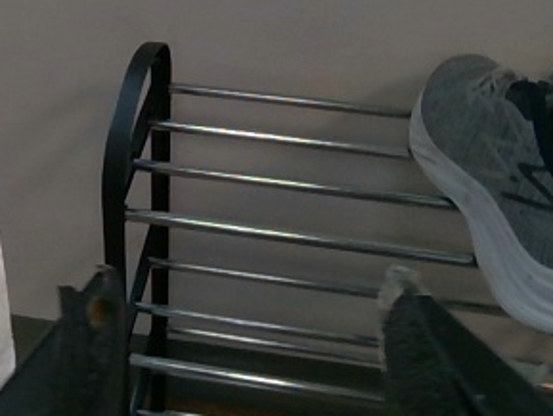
How far is the point at (433,415) from me, looking through this camera?
The point at (433,415) sits about 3.3 inches away.

Depth estimate for the point at (22,395), please.
2.9 inches, roughly.

distance camera the point at (479,183)
About 20.0 inches from the camera.

Work out how far the point at (490,45) is from the camera's viewpoint.
I'd say 25.7 inches.

